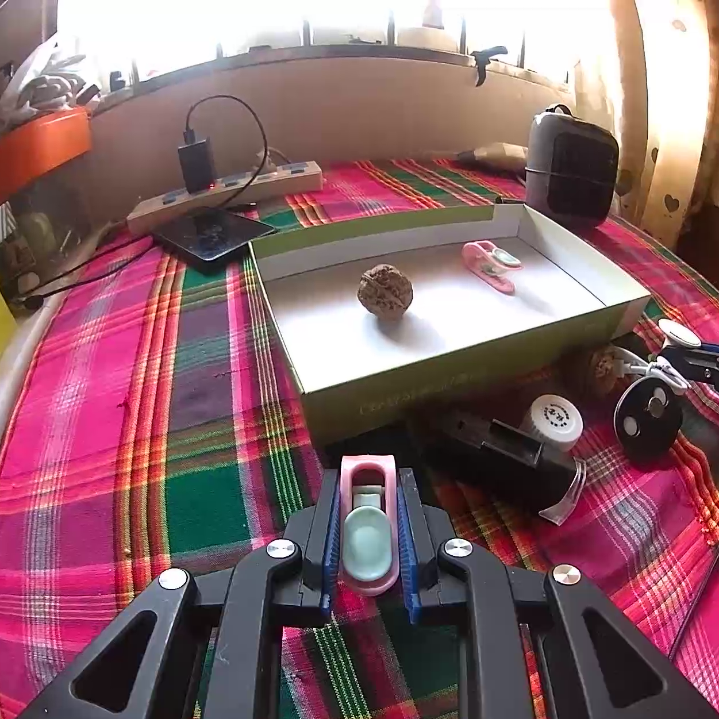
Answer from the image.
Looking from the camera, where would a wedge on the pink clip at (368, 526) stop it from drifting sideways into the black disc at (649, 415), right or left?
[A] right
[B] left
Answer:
A
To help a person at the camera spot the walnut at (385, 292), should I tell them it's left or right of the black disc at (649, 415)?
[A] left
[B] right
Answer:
A
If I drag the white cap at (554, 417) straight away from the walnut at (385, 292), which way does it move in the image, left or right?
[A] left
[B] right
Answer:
B
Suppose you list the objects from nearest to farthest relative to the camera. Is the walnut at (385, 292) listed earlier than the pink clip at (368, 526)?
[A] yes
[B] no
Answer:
B
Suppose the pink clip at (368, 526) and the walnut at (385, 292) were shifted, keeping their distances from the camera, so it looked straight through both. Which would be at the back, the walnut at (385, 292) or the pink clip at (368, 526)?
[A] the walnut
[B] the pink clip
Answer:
A
